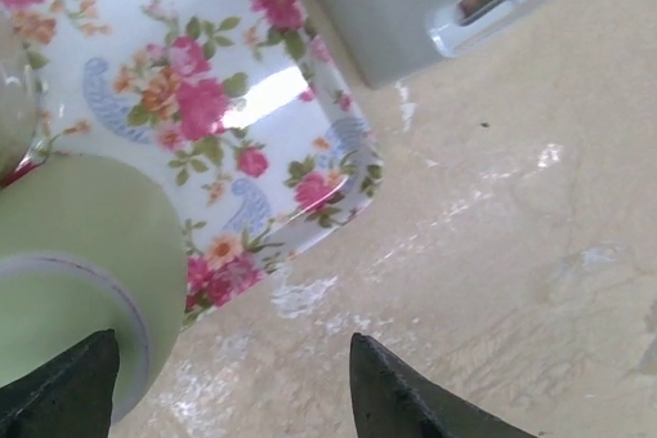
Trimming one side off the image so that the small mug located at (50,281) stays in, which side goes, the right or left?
right
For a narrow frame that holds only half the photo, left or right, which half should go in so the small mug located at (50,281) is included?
left
